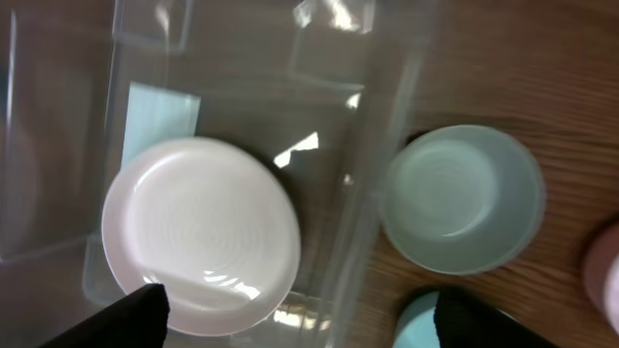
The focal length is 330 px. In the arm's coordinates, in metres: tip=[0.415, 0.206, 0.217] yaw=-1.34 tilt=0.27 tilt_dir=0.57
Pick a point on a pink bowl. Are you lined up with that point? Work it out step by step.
Pink bowl: pixel (604, 266)
Where the gripper would land: (319, 179)
Gap right in the picture ~ 0.251 m
Gap up in the picture ~ -0.070 m
Picture right, in the arm's axes = (cos(yaw), sin(yaw)) = (cos(-1.34), sin(-1.34)) = (0.229, -0.973)
Picture up, in the arm's axes = (-sin(yaw), cos(yaw)) = (0.973, 0.229)
Move = gap right * picture right + gap up * picture up = 0.251 * (0.229, -0.973) + (-0.070) * (0.973, 0.229) = (-0.011, -0.260) m
New position = tip + move = (0.415, 0.206) + (-0.011, -0.260) = (0.404, -0.054) m
Distance to move = sqrt((-0.011)**2 + (-0.260)**2) = 0.260 m
Lined up (within 0.02 m)? 0.260 >= 0.02, so no
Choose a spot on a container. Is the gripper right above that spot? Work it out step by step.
Container: pixel (291, 72)
Where the gripper would land: (319, 179)
Gap right in the picture ~ -0.027 m
Gap up in the picture ~ 0.097 m
Picture right, in the arm's axes = (cos(yaw), sin(yaw)) = (cos(-1.34), sin(-1.34)) = (0.229, -0.973)
Picture up, in the arm's axes = (-sin(yaw), cos(yaw)) = (0.973, 0.229)
Move = gap right * picture right + gap up * picture up = -0.027 * (0.229, -0.973) + 0.097 * (0.973, 0.229) = (0.088, 0.048) m
New position = tip + move = (0.415, 0.206) + (0.088, 0.048) = (0.503, 0.254) m
Distance to move = sqrt(0.088**2 + 0.048**2) = 0.100 m
Lined up (within 0.02 m)? 0.100 >= 0.02, so no
